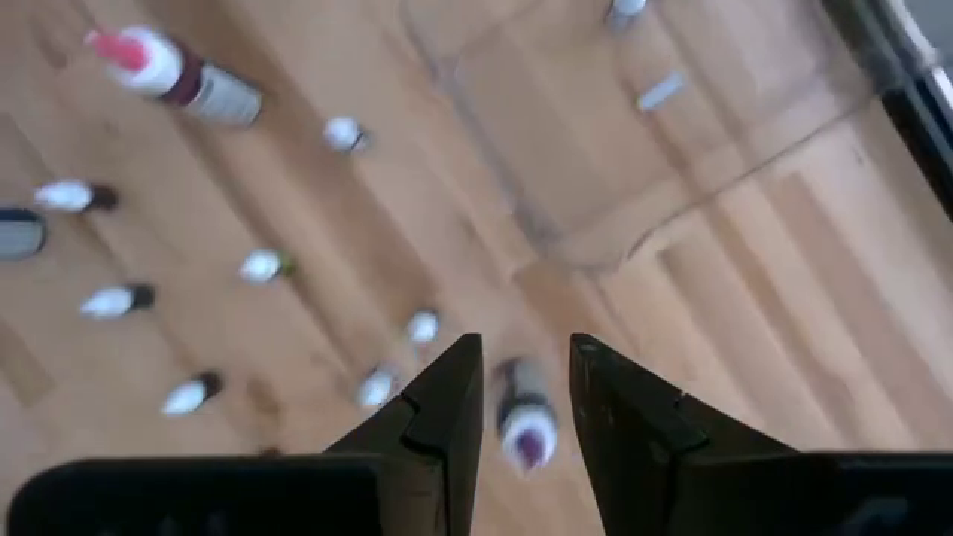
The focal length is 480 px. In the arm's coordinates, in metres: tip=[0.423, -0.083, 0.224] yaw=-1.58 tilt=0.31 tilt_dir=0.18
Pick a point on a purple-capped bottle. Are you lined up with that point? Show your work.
Purple-capped bottle: at (524, 425)
Where the gripper would land: (515, 277)
Gap right in the image ≈ 0.005 m
Gap up in the image ≈ -0.070 m
Image right, in the arm's axes = (cos(yaw), sin(yaw)) = (cos(-1.58), sin(-1.58)) = (-0.009, -1.000)
Image up, in the arm's axes = (-sin(yaw), cos(yaw)) = (1.000, -0.009)
Move = gap right × image right + gap up × image up = 0.005 × (-0.009, -1.000) + (-0.070) × (1.000, -0.009) = (-0.070, -0.004) m
Target = tip + move = (0.423, -0.083) + (-0.070, -0.004) = (0.353, -0.087) m
Length of the move = √((-0.070)² + (-0.004)²) = 0.070 m
Lined up (within 0.02 m)? 0.070 ≥ 0.02, so no
